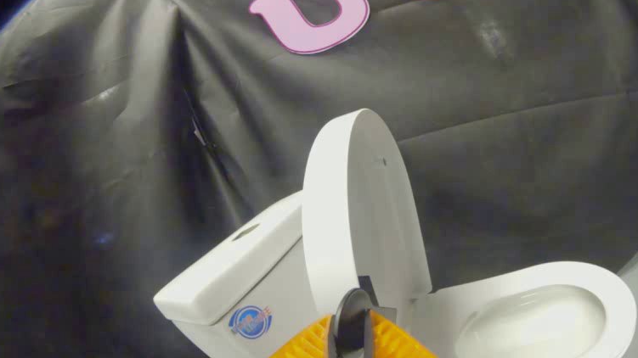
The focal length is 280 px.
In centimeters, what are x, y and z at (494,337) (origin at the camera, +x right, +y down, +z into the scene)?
(31.8, 32.6, 35.4)

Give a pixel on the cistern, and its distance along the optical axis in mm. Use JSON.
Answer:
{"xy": [234, 271], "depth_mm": 254}

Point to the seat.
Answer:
(590, 296)

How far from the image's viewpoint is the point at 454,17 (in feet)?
1.680

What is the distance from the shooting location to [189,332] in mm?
255

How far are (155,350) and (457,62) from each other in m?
1.040

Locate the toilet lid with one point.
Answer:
(358, 212)

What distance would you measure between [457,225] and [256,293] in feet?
1.977

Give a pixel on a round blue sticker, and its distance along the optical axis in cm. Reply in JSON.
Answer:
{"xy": [250, 321], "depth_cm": 24.1}

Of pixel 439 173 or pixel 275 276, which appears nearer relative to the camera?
pixel 275 276

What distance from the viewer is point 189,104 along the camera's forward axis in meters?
0.715

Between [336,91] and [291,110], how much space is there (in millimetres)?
144

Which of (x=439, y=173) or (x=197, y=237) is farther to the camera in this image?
(x=439, y=173)

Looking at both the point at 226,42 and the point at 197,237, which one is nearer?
the point at 197,237

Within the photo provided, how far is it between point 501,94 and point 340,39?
0.432 meters

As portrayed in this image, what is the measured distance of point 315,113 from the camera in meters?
0.743

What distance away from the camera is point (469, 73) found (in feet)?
1.823

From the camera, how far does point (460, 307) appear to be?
0.400 meters

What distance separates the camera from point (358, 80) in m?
0.672

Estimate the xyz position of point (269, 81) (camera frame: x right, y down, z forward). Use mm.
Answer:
(-149, -331, 765)

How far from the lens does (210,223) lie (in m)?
0.632
